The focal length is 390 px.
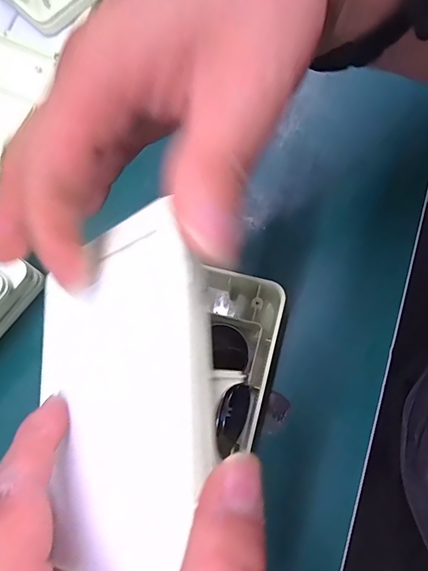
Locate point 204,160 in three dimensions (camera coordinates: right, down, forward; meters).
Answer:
(-0.002, -0.035, 0.114)

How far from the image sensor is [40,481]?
13.4cm

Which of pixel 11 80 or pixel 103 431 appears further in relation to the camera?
pixel 11 80

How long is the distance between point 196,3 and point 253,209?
0.20 metres

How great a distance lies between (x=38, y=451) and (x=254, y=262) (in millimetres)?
205

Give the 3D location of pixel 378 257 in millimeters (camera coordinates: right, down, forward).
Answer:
(129, -22, 299)

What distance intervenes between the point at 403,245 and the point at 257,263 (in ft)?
0.38

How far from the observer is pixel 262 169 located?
1.031ft

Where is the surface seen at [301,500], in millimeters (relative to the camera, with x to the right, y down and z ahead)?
(62, 151, 266)

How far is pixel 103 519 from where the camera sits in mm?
147

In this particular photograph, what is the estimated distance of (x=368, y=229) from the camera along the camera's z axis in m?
0.31

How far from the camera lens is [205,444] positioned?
11.9 cm

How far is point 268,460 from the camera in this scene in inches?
10.61

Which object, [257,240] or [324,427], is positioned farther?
[257,240]

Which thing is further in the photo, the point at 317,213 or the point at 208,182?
the point at 317,213

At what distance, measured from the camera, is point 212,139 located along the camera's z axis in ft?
0.37

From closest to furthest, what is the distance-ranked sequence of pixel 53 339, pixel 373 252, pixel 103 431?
pixel 103 431
pixel 53 339
pixel 373 252

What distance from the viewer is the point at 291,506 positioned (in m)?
0.27

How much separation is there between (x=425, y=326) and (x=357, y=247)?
18.9 centimetres

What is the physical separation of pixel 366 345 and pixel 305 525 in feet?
0.44

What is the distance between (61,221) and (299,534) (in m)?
0.25

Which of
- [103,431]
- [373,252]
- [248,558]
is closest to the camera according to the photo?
[248,558]

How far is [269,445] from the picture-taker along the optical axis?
270 millimetres
